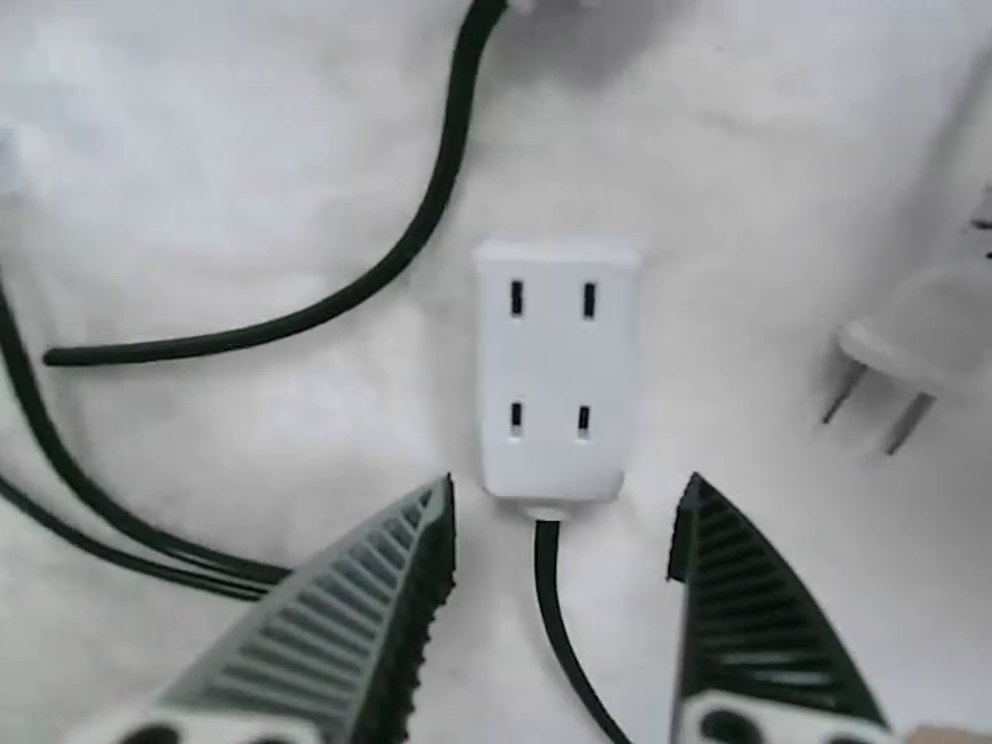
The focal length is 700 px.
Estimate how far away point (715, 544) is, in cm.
10.5
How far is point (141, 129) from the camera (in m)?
0.14
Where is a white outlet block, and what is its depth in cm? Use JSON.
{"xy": [555, 365], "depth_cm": 12.1}
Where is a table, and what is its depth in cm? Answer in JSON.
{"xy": [186, 171], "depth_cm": 13.8}
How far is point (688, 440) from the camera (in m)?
0.14
